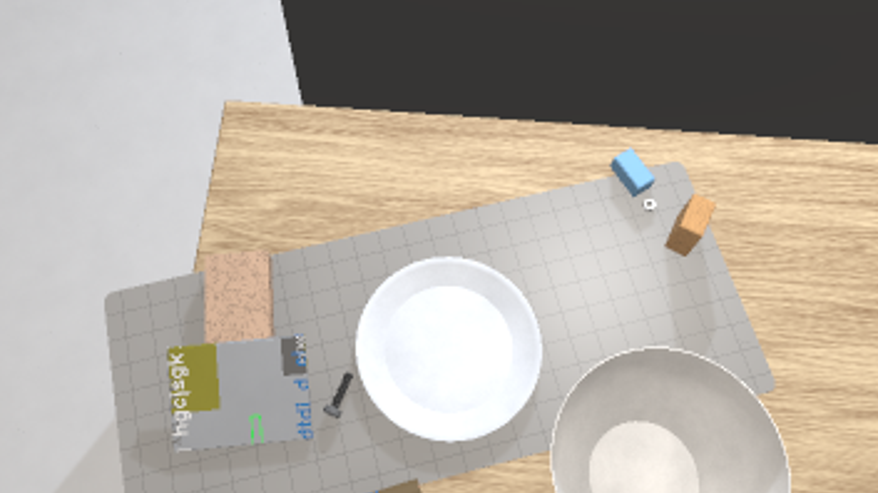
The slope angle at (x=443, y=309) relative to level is 0°.
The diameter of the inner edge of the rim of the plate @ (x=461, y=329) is 153 millimeters.
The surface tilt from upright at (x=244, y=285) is 90°.
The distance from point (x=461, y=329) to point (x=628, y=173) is 213 millimeters.
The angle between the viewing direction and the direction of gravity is 20°.
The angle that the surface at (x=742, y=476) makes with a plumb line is 31°.
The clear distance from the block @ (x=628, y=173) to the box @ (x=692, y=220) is 36 millimeters.
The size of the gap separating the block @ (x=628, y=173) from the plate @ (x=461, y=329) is 147 millimeters.
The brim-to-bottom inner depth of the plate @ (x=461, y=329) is 9 millimeters.
